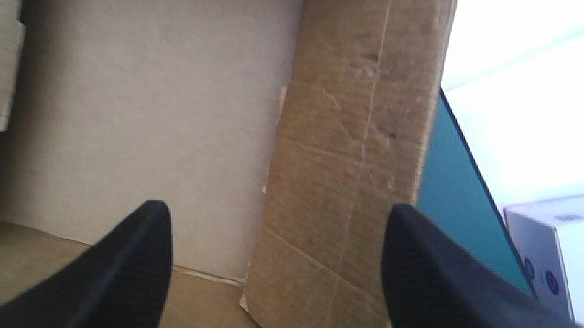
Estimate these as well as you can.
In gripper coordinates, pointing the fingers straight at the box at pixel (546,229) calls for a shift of 189 mm to the right and 124 mm down.
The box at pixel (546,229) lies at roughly 338 mm from the camera.
